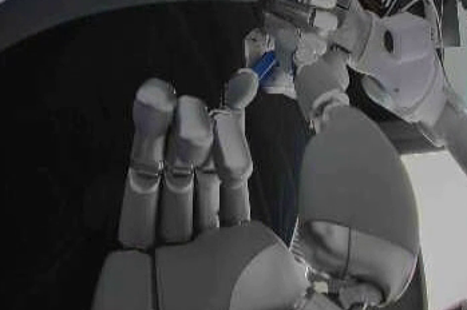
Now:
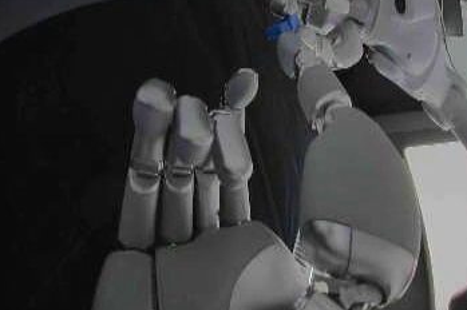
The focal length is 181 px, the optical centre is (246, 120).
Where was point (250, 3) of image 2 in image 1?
[246, 10]
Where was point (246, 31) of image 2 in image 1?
[241, 38]
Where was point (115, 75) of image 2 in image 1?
[108, 83]
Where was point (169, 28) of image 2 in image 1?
[163, 36]
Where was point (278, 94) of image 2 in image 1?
[273, 101]
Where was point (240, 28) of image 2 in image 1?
[234, 36]
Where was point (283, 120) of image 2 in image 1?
[277, 128]
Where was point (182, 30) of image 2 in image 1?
[176, 37]
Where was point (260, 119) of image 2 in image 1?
[254, 127]
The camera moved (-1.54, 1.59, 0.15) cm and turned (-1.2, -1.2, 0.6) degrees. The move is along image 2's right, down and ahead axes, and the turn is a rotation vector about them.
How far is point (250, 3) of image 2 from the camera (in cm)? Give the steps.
Same point in image 1: (246, 10)
Lens distortion: too large to triangulate
Depth by eye ~ 126.1 cm
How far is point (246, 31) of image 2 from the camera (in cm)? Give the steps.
Same point in image 1: (241, 38)
Lens distortion: too large to triangulate
Depth by eye ~ 118.5 cm
